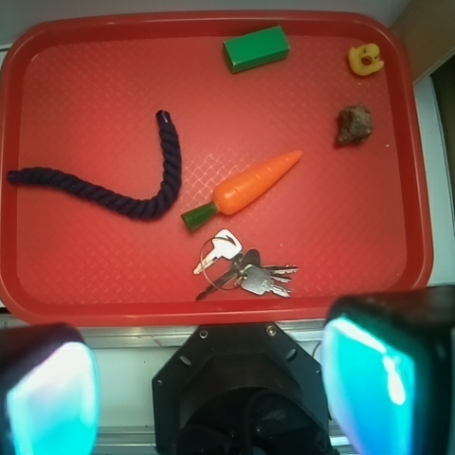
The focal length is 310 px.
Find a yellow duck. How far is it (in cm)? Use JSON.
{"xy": [364, 61], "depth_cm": 29.7}
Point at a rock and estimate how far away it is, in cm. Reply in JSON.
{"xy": [356, 125], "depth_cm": 28.6}
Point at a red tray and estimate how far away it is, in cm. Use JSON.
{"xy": [29, 84], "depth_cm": 31.2}
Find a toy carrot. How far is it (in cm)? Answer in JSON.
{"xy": [252, 185], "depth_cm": 28.3}
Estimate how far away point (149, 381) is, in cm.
28.9
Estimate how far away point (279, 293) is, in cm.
28.5
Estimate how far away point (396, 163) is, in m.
0.302
